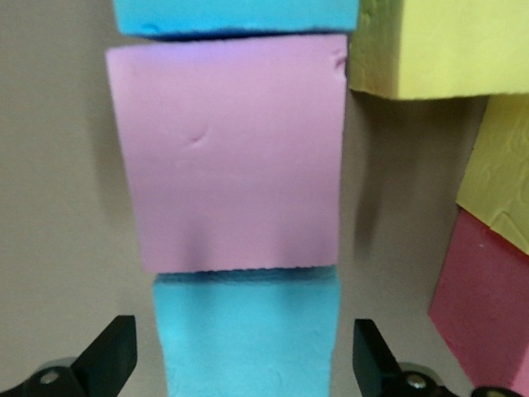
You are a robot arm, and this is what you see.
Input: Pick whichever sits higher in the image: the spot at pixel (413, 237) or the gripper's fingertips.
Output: the spot at pixel (413, 237)
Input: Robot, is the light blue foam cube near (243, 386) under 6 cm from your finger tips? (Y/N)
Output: Y
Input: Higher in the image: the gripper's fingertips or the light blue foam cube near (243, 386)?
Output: the gripper's fingertips
